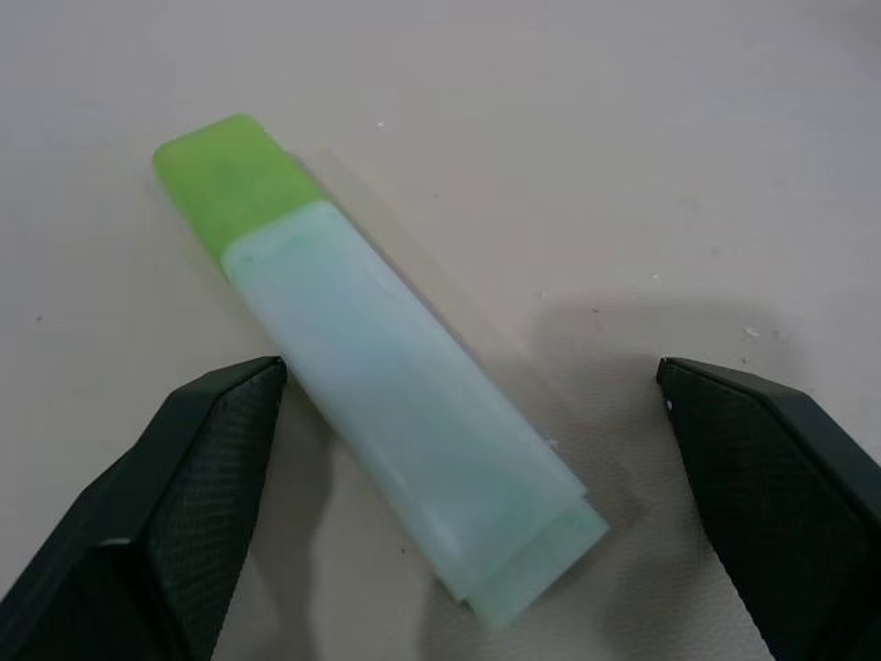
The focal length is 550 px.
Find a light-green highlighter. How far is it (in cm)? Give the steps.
Pixel: (398, 400)
Edges: (313, 400), (430, 313)
Size in pixels = √((430 - 313)² + (400 - 313)²) = 146 px
True size ≈ 2.5 cm
Distance = focal length · true size / size in pixels = 550 · 2.5 / 146 = 9.4 cm
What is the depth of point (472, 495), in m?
0.08
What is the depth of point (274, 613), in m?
0.08
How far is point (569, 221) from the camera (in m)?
0.12
